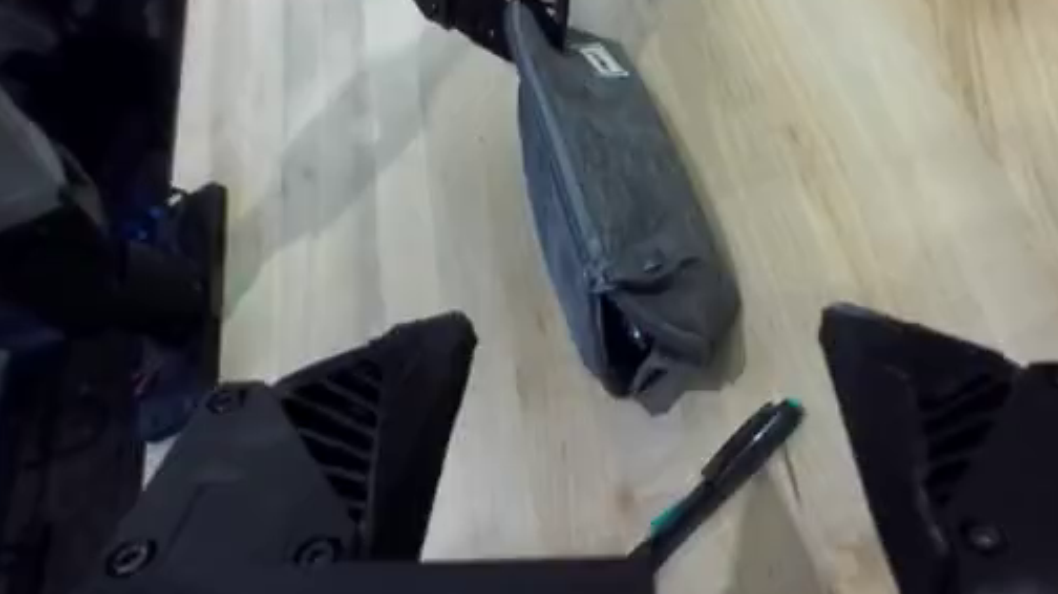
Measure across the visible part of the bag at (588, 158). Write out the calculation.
Physical span ≈ 22.2 cm
Edge pixels: (522, 4), (687, 388)
Apparent span = sqrt((687 - 522)^2 + (388 - 4)^2) = 418 px
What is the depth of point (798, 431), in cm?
35.4
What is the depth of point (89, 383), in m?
2.14
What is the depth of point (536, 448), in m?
0.41
